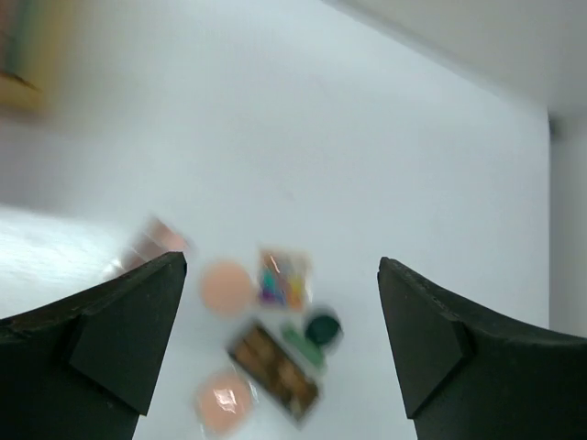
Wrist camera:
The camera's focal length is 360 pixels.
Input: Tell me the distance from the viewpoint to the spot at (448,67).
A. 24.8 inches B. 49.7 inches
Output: A
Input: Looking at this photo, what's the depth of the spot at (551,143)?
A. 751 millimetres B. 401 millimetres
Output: A
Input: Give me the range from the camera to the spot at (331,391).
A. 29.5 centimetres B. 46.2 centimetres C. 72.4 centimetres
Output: B
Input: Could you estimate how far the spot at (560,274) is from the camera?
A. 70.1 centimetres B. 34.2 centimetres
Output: A
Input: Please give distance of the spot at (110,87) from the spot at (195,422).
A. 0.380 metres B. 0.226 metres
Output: A
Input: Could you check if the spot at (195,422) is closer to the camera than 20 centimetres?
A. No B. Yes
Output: A
